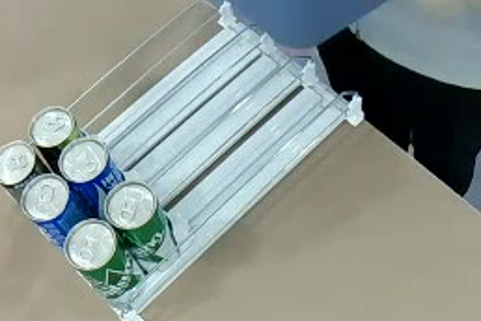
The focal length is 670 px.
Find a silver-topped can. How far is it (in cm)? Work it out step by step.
Pixel: (97, 254)
Opposite edges: (84, 275), (120, 242)
Span in pixels = √((120 − 84)² + (275 − 242)²) = 49 px
Real span ≈ 4.6 cm
Depth = focal length × real span / span in pixels = 670 × 4.6 / 49 = 62.9 cm
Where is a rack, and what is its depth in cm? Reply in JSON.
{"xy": [213, 120], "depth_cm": 82.4}
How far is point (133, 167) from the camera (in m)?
0.811
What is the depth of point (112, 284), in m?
0.665
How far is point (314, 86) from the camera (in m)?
0.828
